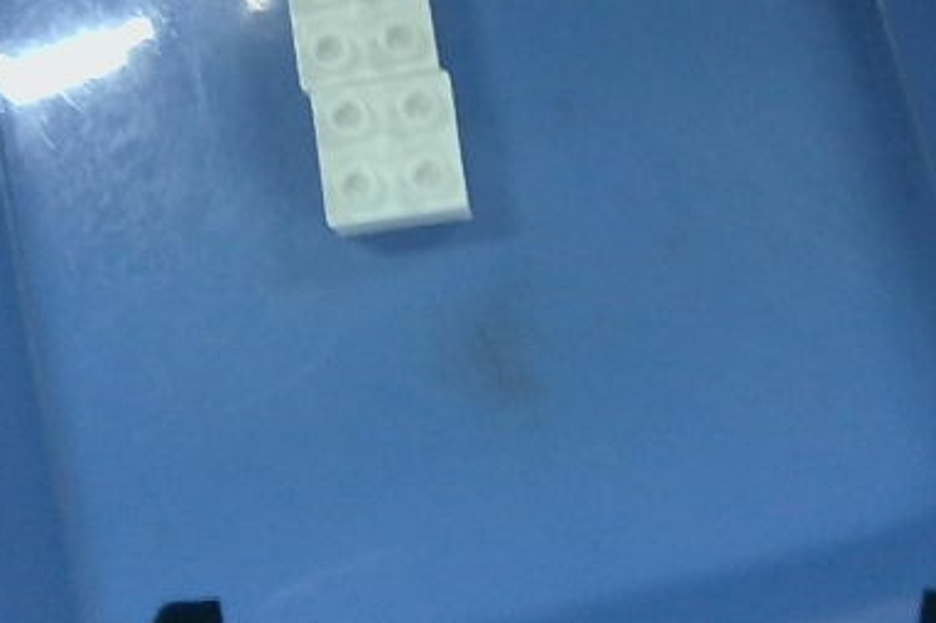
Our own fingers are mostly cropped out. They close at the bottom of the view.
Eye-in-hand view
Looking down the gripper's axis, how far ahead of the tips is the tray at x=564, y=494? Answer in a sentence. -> Only counting the approach direction, the tray at x=564, y=494 is forward of the fingertip plane by 10.0 centimetres.
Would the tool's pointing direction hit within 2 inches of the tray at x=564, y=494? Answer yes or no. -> Yes.
